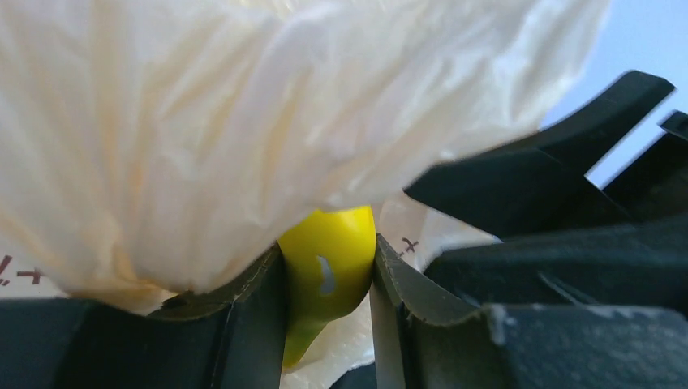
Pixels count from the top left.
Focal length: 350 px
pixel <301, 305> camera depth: 12 cm
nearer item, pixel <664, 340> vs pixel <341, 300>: pixel <664, 340>
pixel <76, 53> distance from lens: 13 cm
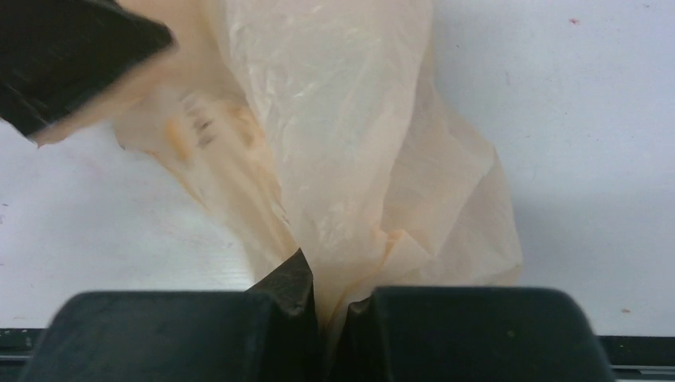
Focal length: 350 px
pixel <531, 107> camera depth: 25 cm
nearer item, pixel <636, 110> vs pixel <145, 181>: pixel <636, 110>
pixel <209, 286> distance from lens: 30 cm
